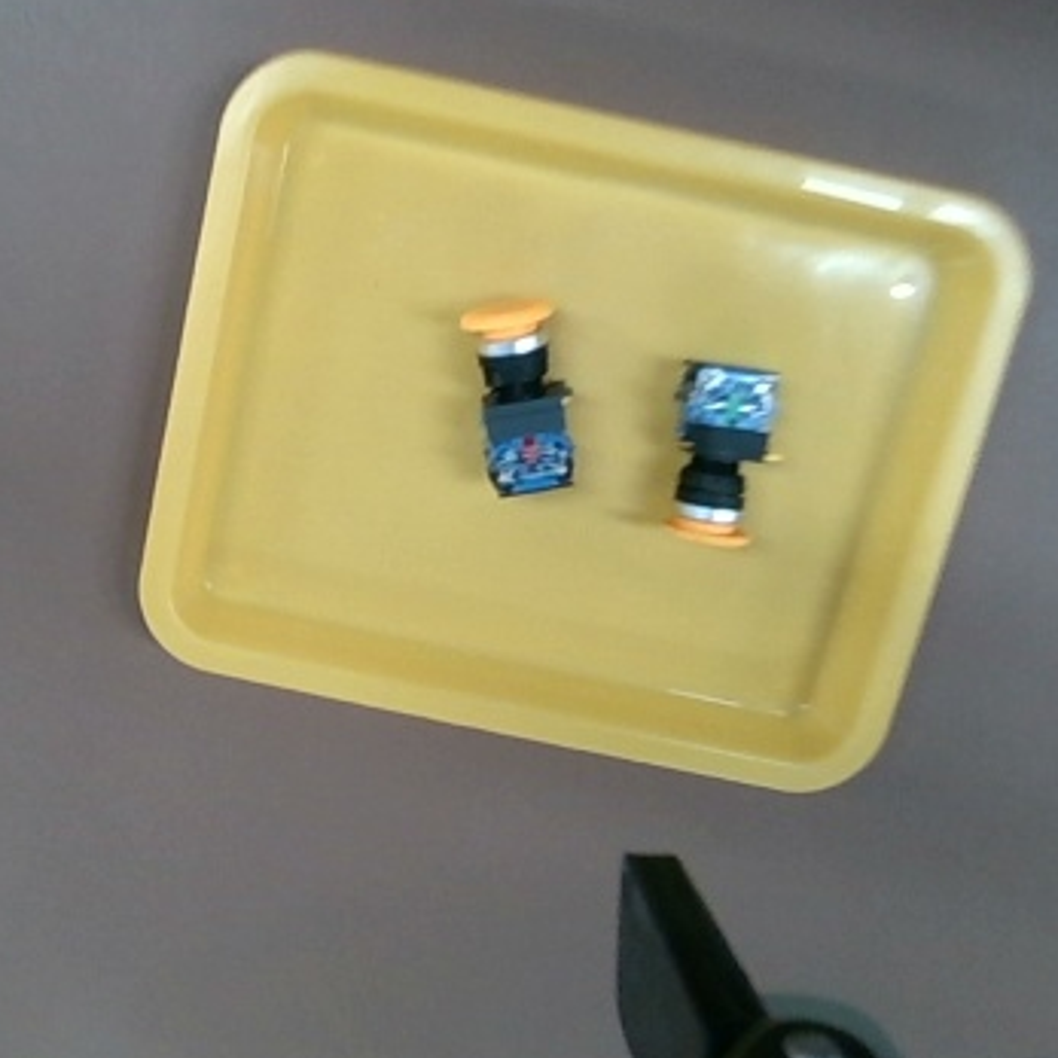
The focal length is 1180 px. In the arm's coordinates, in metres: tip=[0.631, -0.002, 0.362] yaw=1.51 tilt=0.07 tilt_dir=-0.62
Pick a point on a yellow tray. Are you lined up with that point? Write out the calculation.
Yellow tray: pixel (336, 553)
Going straight down, the gripper lands at: (359, 440)
Gap right in the picture ≈ -0.011 m
Gap up in the picture ≈ -0.052 m
Picture right, in the arm's axes = (cos(yaw), sin(yaw)) = (cos(1.51), sin(1.51)) = (0.061, 0.998)
Picture up, in the arm's axes = (-sin(yaw), cos(yaw)) = (-0.998, 0.061)
Move = gap right × picture right + gap up × picture up = -0.011 × (0.061, 0.998) + (-0.052) × (-0.998, 0.061) = (0.051, -0.014) m
Target = tip + move = (0.631, -0.002) + (0.051, -0.014) = (0.682, -0.016) m
Length of the move = √(0.051² + (-0.014)²) = 0.053 m
Lined up (within 0.02 m)? 0.053 ≥ 0.02, so no
